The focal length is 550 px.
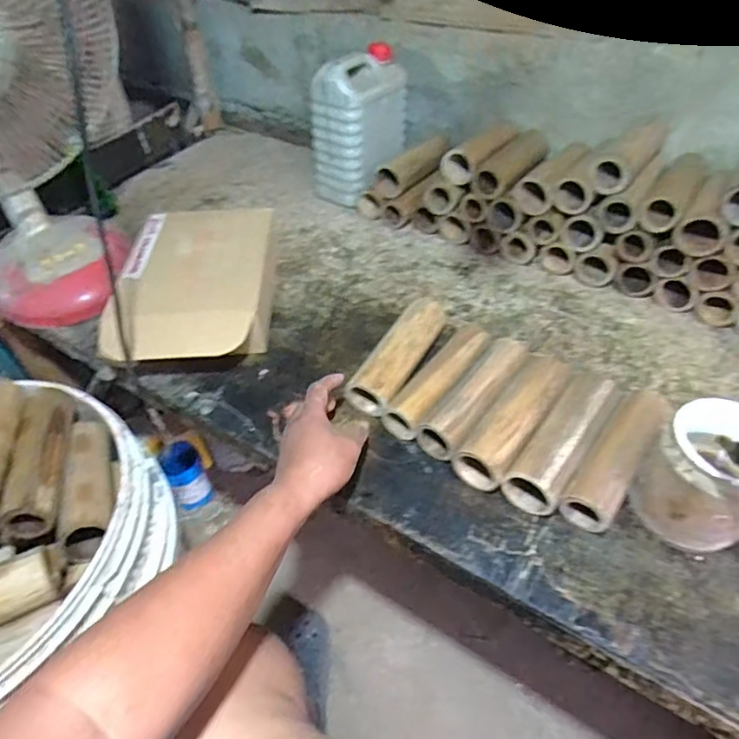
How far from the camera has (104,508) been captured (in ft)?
1.88

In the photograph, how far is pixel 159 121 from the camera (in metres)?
1.16

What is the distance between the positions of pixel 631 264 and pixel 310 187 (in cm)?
61.5

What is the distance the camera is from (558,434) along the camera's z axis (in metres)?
0.58

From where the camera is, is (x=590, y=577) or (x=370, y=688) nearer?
(x=590, y=577)

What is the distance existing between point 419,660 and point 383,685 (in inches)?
2.84

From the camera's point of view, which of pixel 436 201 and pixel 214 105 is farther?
pixel 214 105

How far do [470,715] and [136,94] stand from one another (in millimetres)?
1535

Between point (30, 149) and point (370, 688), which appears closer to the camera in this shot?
point (30, 149)

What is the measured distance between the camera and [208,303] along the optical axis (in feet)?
2.42

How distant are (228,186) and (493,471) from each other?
2.625 feet

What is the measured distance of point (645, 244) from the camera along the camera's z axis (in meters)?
0.76

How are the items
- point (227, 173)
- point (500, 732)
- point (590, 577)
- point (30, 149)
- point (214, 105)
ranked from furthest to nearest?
point (214, 105), point (227, 173), point (500, 732), point (30, 149), point (590, 577)

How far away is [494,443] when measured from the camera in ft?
1.88

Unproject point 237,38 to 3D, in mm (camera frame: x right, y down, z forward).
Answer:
(-282, -706, 1183)

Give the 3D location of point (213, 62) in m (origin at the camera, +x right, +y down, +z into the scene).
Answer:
(-0.335, -0.659, 1.192)

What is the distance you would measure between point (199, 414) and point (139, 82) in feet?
3.64

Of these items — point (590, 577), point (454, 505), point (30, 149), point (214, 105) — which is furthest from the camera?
point (214, 105)

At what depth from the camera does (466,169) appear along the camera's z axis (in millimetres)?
855

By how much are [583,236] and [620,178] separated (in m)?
0.10

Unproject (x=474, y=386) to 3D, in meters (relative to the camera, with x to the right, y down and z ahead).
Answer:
(0.123, 0.020, 0.645)

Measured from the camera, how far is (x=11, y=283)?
84.0 centimetres

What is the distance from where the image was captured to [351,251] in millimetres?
936
